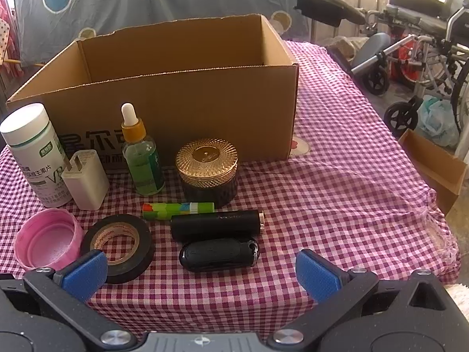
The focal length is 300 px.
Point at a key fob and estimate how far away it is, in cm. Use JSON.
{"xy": [216, 253], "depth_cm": 22.3}
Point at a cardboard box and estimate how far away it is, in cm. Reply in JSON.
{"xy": [214, 77], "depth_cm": 24.5}
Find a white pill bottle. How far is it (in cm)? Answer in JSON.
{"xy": [28, 132], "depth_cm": 23.2}
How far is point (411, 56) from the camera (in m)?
0.828
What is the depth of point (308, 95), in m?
0.411
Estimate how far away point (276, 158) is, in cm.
30.9
